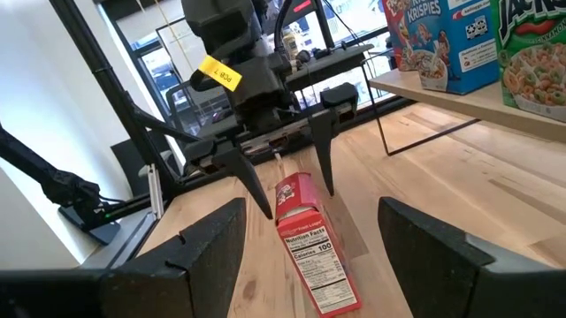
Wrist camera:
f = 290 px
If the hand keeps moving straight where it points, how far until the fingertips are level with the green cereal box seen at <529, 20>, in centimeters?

8.6

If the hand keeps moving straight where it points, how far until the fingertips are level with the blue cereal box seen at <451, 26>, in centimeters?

16.9

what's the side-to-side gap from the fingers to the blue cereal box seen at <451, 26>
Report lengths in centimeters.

right by 12.6

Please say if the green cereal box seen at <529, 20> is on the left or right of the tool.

right

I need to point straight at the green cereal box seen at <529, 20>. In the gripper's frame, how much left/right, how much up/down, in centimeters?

right by 12.8; up by 7.3

